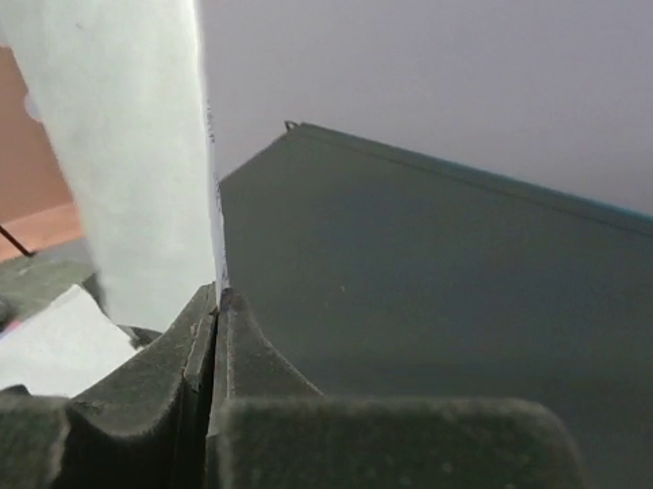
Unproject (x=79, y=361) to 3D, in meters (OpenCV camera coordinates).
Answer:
(-0.357, 0.171, 0.819)

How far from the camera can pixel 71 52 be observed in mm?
124

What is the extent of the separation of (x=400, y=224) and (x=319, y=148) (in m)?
0.151

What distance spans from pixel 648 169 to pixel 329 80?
33.1 centimetres

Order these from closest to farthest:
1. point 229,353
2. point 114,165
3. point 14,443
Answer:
1. point 14,443
2. point 229,353
3. point 114,165

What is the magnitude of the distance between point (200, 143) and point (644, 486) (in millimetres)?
292

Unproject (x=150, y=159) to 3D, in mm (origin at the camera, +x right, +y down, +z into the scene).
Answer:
(-43, -21, 139)

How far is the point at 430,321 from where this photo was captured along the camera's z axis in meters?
0.410

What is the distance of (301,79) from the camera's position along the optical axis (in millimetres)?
678

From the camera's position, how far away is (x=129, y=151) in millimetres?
139

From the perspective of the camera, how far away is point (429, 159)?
55.2cm

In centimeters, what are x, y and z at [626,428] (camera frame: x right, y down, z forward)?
(15.5, 9.6, 33.7)

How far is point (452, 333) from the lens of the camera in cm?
40.0

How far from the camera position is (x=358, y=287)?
44.4 centimetres

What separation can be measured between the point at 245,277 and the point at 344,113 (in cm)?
29.4

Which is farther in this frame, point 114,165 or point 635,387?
point 635,387

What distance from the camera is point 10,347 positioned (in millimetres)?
825

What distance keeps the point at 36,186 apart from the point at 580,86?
0.500 m

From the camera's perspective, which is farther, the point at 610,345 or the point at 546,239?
the point at 546,239

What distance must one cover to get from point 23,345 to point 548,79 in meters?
0.770

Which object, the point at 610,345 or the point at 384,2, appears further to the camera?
the point at 384,2

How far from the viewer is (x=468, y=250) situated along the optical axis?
45.6 cm

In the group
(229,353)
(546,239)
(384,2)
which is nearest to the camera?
(229,353)
